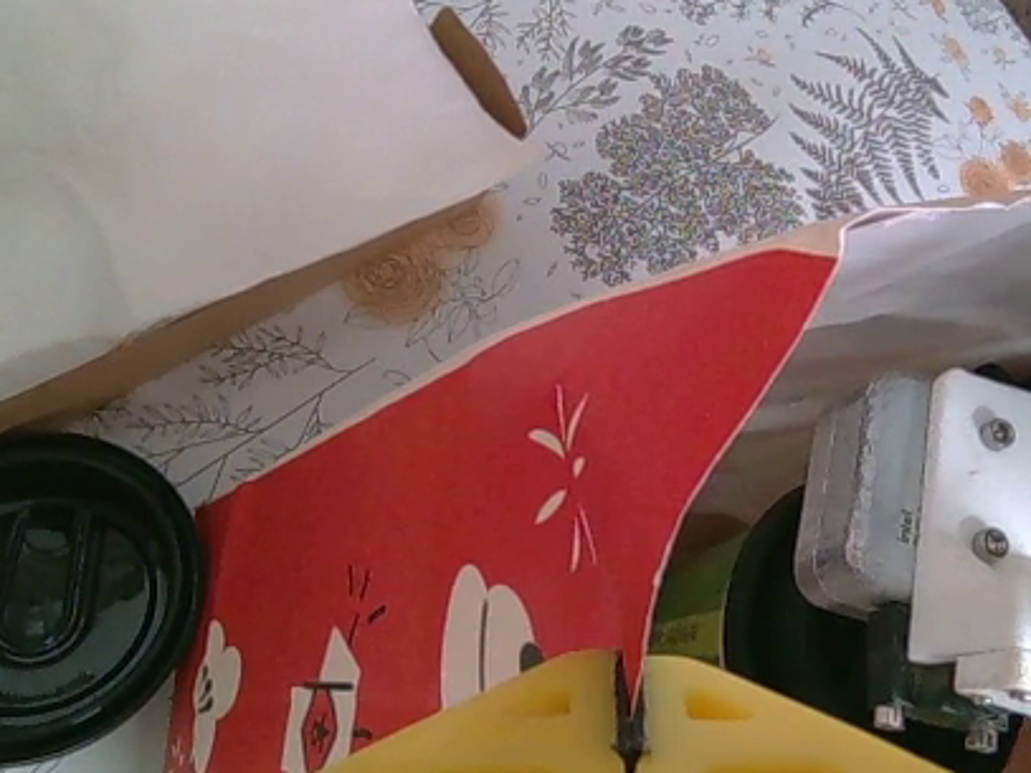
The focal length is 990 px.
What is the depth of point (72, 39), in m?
0.315
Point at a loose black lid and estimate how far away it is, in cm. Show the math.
Location: (13, 591)
Edges: (16, 437), (16, 764)
Apparent size = 764 - 437 = 327 px
True size ≈ 9.0 cm
Depth = focal length · true size / apparent size = 990 · 9.0 / 327 = 27.2 cm
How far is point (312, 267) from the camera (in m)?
0.323
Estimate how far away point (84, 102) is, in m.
0.308
